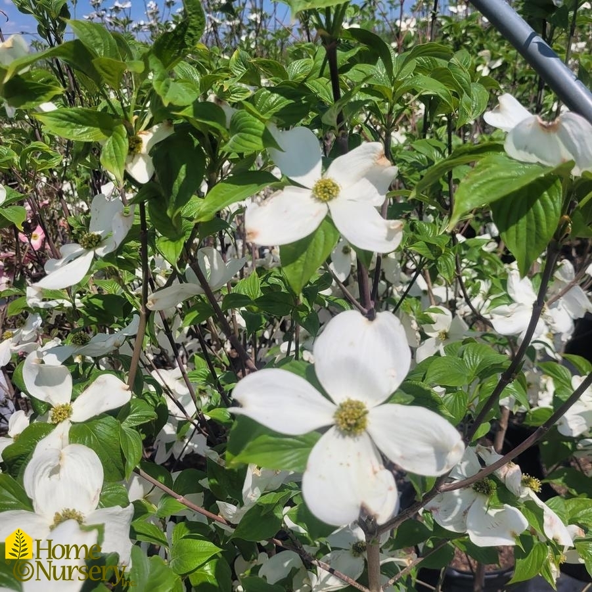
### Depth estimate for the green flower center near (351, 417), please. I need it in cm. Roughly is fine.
36 cm

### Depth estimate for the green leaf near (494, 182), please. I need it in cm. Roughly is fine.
34 cm

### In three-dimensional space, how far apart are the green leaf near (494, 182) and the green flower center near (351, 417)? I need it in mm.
132 mm

